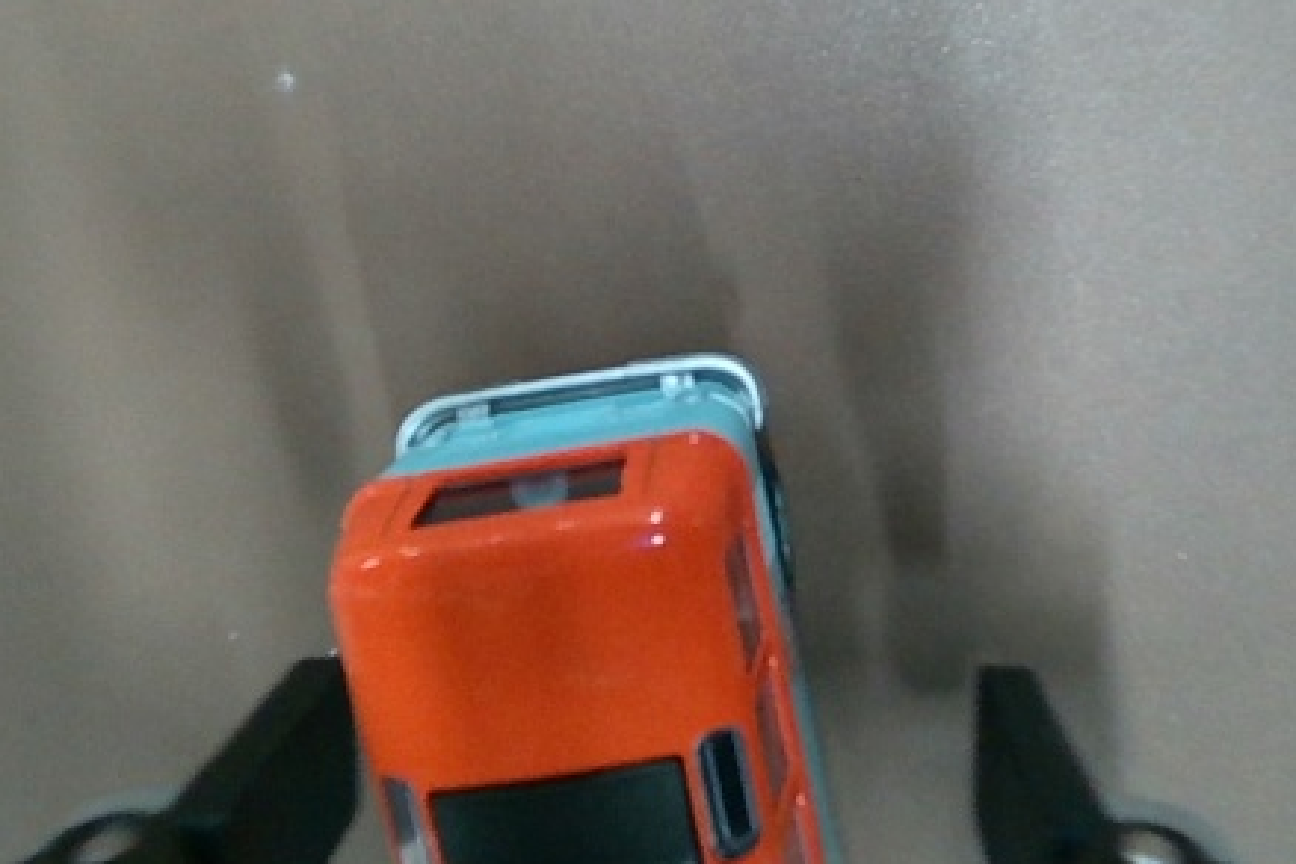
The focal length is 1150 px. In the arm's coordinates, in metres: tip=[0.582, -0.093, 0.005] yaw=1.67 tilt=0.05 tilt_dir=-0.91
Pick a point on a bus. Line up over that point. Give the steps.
Bus: at (578, 696)
Spot straight below the gripper: (677, 702)
Error right in the image ≈ -0.006 m
Error up in the image ≈ 0.025 m
Image right, in the arm's axes = (cos(yaw), sin(yaw)) = (cos(1.67), sin(1.67)) = (-0.099, 0.995)
Image up, in the arm's axes = (-sin(yaw), cos(yaw)) = (-0.995, -0.099)
Move = error right × image right + error up × image up = -0.006 × (-0.099, 0.995) + 0.025 × (-0.995, -0.099) = (-0.024, -0.008) m
Target = tip + move = (0.582, -0.093) + (-0.024, -0.008) = (0.558, -0.101) m
Distance to move = √((-0.024)² + (-0.008)²) = 0.025 m
Lined up before the move (within 0.02 m)? 0.025 ≥ 0.02, so no
